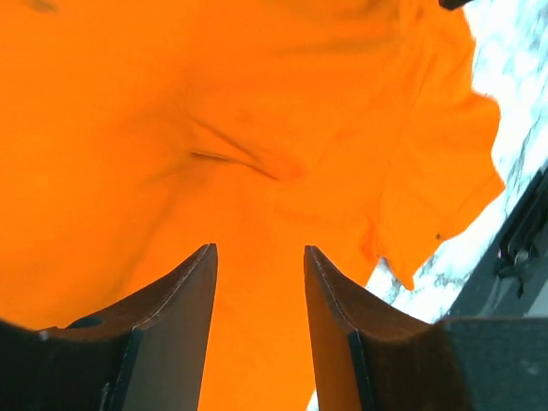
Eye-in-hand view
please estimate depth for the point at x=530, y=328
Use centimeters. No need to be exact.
approximately 3cm
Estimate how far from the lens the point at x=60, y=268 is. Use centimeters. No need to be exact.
approximately 18cm
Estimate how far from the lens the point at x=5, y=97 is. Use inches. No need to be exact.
approximately 6in
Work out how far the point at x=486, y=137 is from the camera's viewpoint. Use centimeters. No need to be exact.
approximately 34cm
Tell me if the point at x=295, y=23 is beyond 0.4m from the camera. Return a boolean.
false
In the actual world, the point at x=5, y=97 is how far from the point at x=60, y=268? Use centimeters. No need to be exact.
approximately 8cm
